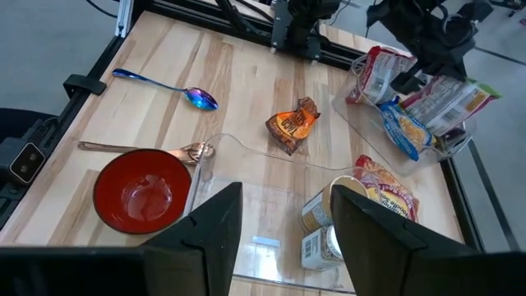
fingertips → the spoon near column 200, row 98	41.8 centimeters.
left/right shift for the packet near column 289, row 126	3.9 centimeters right.
fingers to the packet near column 289, row 126 forward along the tool axis	39.9 centimeters.
